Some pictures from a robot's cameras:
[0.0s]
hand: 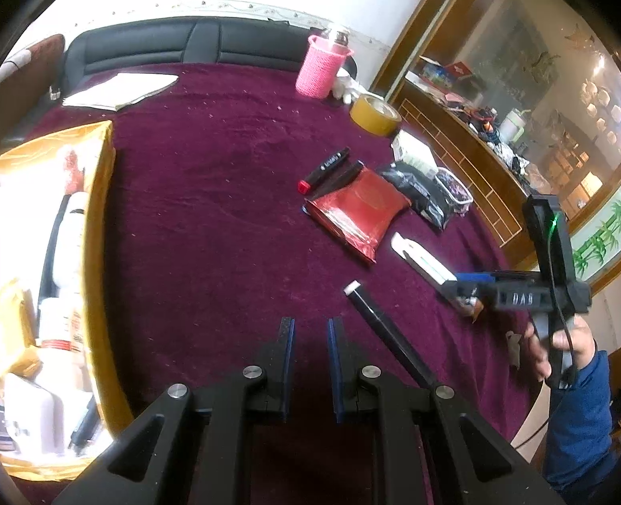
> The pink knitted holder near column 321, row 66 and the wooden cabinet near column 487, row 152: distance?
The estimated distance from the wooden cabinet near column 487, row 152 to the pink knitted holder near column 321, row 66 is 33.1 in.
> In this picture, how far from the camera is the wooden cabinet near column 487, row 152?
The wooden cabinet near column 487, row 152 is at a depth of 31.4 in.
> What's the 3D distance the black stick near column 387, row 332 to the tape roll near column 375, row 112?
A string stretched from the black stick near column 387, row 332 to the tape roll near column 375, row 112 would measure 17.2 in.
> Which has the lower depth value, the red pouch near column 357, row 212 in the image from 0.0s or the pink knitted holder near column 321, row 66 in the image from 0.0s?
Between the red pouch near column 357, row 212 in the image from 0.0s and the pink knitted holder near column 321, row 66 in the image from 0.0s, the lens is nearest to the red pouch.
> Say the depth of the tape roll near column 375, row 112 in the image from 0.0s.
The camera's distance to the tape roll near column 375, row 112 in the image from 0.0s comes out to 17.2 in.
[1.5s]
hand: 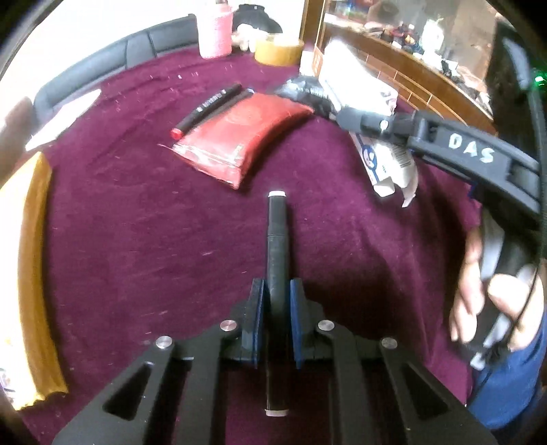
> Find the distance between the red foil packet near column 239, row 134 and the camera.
The camera is separated from the red foil packet near column 239, row 134 by 7.3 in.
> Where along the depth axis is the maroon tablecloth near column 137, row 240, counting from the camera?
The maroon tablecloth near column 137, row 240 sits 6.0 in from the camera.
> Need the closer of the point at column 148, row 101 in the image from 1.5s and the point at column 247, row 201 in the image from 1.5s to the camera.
Between the point at column 247, row 201 in the image from 1.5s and the point at column 148, row 101 in the image from 1.5s, the nearer to the camera turns out to be the point at column 247, row 201 in the image from 1.5s.
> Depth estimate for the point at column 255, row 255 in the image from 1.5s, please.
Along the camera's viewing axis, the point at column 255, row 255 in the image from 1.5s is 6.2 in out.
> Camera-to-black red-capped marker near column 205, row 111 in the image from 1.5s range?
The camera is separated from the black red-capped marker near column 205, row 111 in the image from 1.5s by 8.7 in.
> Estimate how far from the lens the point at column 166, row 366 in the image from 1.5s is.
The estimated depth of the point at column 166, row 366 in the image from 1.5s from the camera is 2.1 in.
